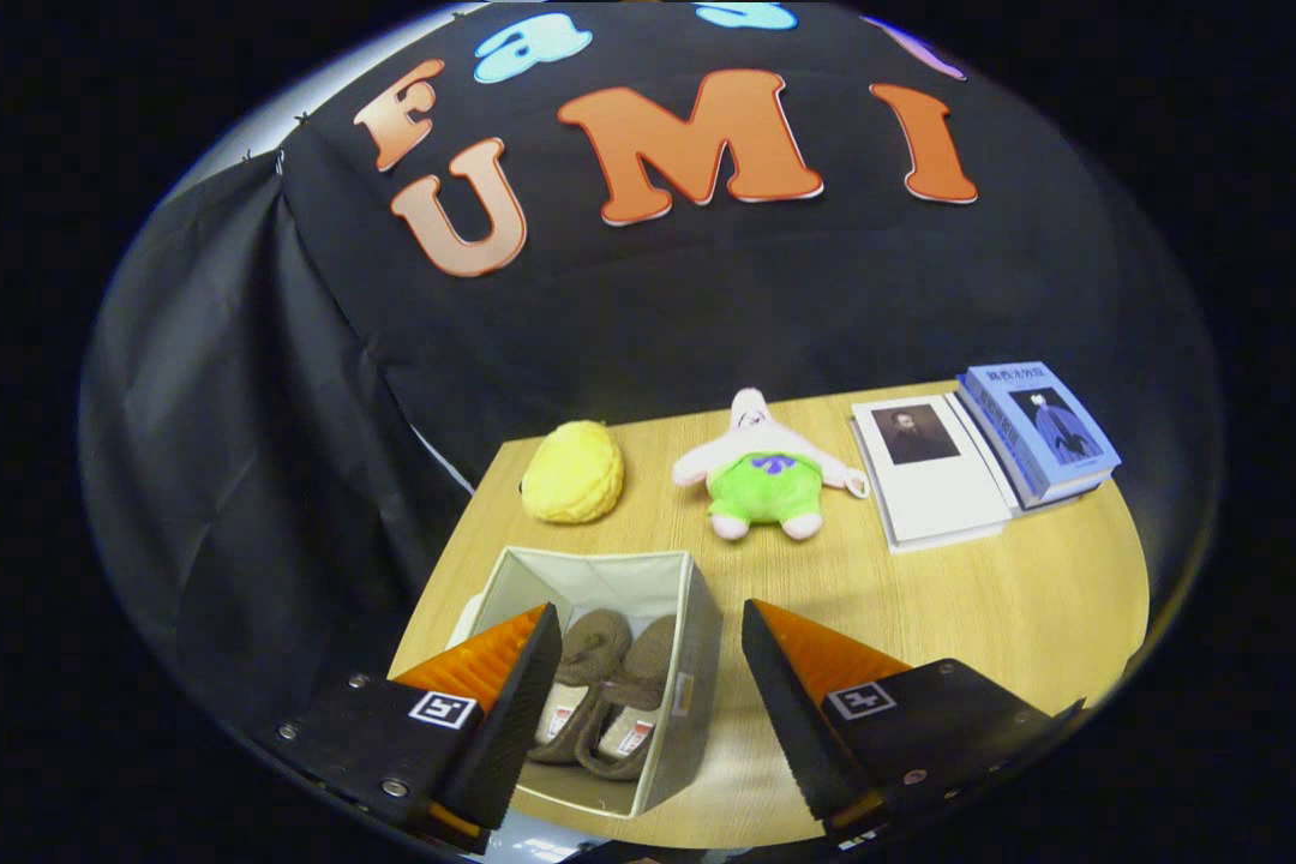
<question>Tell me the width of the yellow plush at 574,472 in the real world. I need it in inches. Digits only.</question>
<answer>5.6</answer>
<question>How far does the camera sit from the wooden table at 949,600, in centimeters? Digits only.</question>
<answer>30.8</answer>
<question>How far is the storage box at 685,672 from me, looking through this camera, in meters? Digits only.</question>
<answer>0.235</answer>
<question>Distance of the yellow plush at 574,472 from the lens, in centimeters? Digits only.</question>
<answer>51.6</answer>
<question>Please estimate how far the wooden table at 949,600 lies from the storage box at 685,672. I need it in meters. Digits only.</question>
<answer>0.315</answer>
